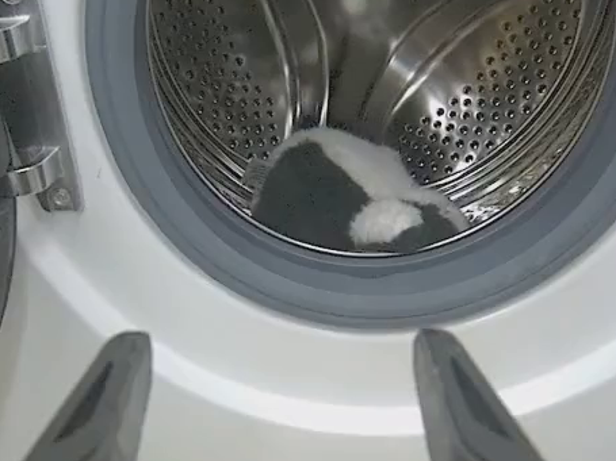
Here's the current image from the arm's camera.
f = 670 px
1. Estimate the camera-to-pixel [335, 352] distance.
47.0 cm
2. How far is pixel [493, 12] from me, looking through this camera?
73.7 cm
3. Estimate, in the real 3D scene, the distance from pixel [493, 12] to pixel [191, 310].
48.6 cm
